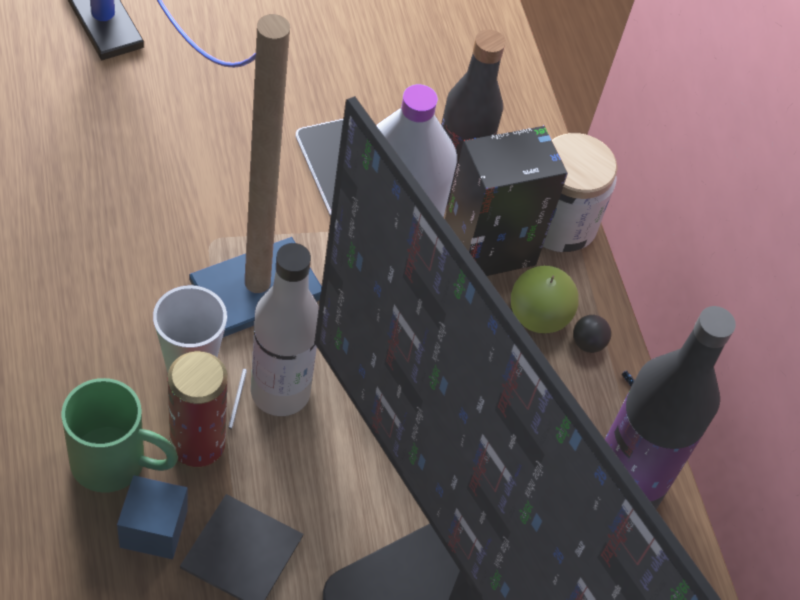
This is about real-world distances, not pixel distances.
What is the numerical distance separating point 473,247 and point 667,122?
0.624 meters

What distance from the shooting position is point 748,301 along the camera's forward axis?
180.7cm

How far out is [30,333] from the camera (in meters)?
1.423

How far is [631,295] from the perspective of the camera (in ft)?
7.180

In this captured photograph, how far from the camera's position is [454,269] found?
96.8cm

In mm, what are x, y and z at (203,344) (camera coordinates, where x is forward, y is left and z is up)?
(1334, 184, -42)

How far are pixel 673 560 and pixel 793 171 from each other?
0.905 meters

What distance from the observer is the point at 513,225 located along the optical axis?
1458mm

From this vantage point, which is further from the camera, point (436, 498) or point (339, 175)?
point (436, 498)

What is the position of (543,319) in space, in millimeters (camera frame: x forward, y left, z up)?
(1451, -146, -20)

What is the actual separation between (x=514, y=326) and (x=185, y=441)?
0.490m

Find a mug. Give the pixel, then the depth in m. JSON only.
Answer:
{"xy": [105, 423], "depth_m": 1.365}

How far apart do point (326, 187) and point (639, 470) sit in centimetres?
48.1

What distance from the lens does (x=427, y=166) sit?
1.274 m

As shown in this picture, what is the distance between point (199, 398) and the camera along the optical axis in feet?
4.116

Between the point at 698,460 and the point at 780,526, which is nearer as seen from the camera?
the point at 780,526

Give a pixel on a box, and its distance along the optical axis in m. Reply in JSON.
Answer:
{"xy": [506, 197], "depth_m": 1.409}

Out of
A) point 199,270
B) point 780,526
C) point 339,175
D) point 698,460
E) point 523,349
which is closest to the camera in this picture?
point 523,349

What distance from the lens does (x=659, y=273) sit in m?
2.073
